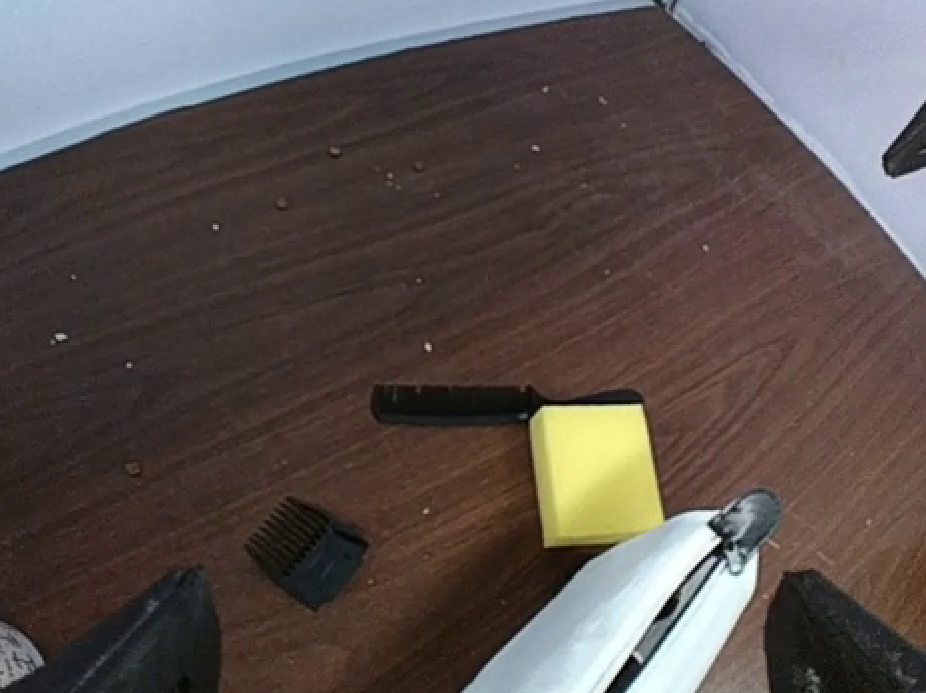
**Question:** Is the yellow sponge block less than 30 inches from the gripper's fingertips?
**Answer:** Yep.

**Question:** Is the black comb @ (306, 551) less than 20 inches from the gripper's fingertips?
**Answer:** Yep.

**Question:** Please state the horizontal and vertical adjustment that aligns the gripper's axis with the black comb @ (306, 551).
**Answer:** 4.2 inches to the left, 8.0 inches down.

